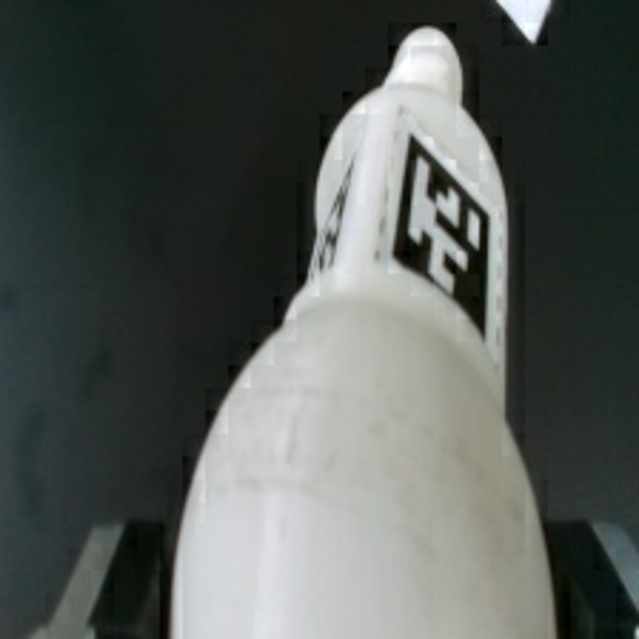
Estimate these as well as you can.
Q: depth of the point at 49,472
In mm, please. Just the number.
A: 169
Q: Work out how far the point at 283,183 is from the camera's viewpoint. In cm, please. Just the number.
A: 19.4
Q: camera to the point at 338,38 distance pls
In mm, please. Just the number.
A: 207
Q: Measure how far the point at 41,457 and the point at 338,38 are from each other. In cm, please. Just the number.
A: 15.6
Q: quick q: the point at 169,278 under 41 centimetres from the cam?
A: Yes.
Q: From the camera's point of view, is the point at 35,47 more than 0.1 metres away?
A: Yes.
